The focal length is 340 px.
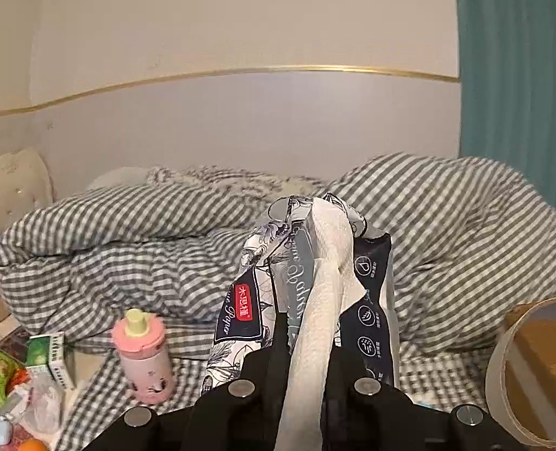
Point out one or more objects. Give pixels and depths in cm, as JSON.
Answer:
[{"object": "green-white carton", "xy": [51, 354], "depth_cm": 45.2}, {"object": "dark blue floral tissue pack", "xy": [258, 300], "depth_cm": 14.2}, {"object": "pink bottle", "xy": [144, 354], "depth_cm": 42.9}, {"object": "white tissue sheet", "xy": [323, 278], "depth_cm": 11.7}]

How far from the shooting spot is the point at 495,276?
48.3 cm

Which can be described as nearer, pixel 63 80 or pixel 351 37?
pixel 351 37

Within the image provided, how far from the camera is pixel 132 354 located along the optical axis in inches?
16.44

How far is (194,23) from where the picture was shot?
1.184 m

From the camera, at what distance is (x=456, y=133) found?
1.238 m

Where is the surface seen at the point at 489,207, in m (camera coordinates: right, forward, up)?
(0.413, 0.562, 0.039)

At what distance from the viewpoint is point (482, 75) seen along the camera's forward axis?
1.176 meters

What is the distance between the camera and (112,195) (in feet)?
1.990

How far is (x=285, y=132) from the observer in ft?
4.276

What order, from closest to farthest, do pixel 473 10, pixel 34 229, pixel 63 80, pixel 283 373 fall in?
pixel 283 373, pixel 34 229, pixel 473 10, pixel 63 80

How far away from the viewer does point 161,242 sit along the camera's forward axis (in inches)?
24.20

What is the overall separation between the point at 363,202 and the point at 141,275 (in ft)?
1.294

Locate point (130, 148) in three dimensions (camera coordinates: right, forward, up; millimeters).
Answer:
(-658, 1361, 341)

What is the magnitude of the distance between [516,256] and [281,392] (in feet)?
1.936

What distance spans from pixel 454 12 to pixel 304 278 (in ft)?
4.958

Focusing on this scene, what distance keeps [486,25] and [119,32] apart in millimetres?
1640

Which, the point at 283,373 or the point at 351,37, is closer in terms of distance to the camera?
the point at 283,373
